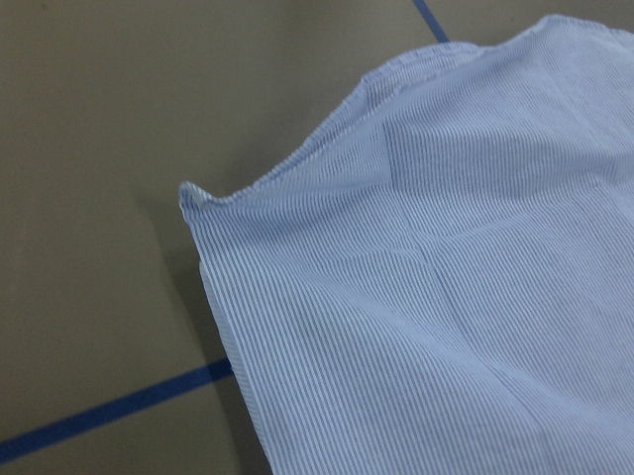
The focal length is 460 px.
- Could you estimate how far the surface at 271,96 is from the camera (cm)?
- Its depth is about 33.6cm.
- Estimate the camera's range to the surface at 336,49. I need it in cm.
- Estimated at 36.3cm.
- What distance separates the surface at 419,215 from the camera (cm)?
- Somewhere near 29.2cm.
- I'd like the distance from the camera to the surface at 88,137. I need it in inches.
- The surface at 88,137 sits about 11.9in away.
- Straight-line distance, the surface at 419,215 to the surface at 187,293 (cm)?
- They're about 15.0cm apart.
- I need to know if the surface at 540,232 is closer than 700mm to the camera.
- yep
